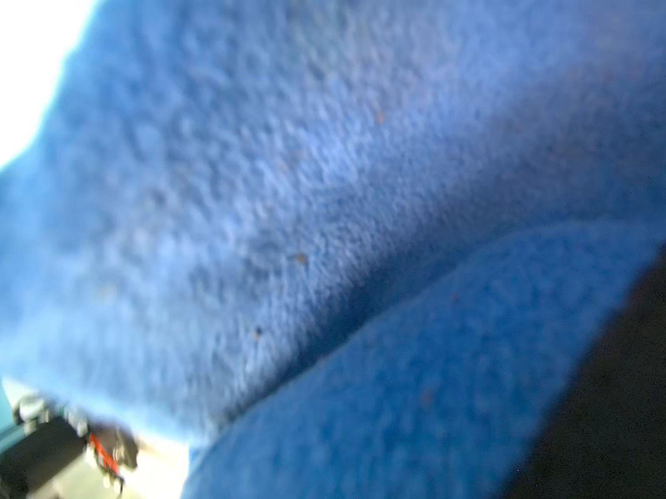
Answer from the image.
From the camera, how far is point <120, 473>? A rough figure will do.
380 mm
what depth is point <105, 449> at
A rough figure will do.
362 mm
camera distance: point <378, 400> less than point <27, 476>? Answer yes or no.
Yes
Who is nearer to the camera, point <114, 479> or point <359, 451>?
Point <359, 451>
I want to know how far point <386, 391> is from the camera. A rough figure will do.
57 mm
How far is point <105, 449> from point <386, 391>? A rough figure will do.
453 mm
